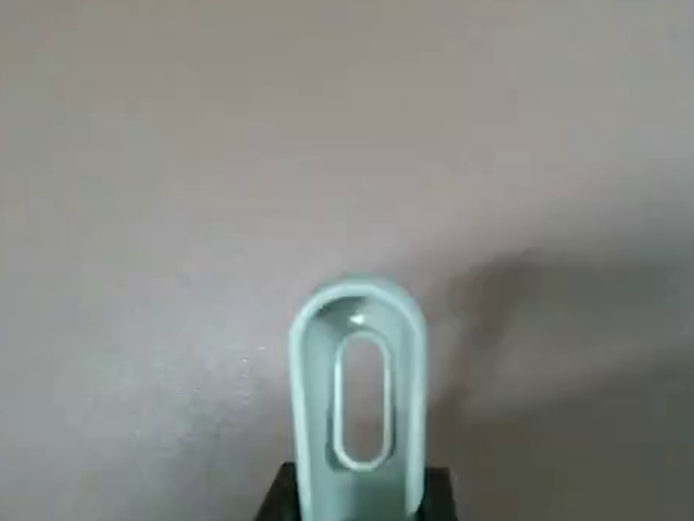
The spot at 349,425 is at a depth of 21.6 centimeters.
The scene depth at the spot at 577,402 is 20.5 centimeters.
The estimated depth of the spot at 541,16 from the camera is 22.3 centimeters.
The Euclidean distance from the spot at 459,384 to the spot at 541,16 measures 14.1 centimeters.
Measured from the camera, the spot at 194,381 is 22.9 centimeters away.
The range from the camera to the spot at 75,234 is 24.3 centimeters.
Seen from the camera, the spot at 285,170 lies at a depth of 23.2 centimeters.
The camera's distance to the spot at 459,384 comes out to 21.3 centimeters.
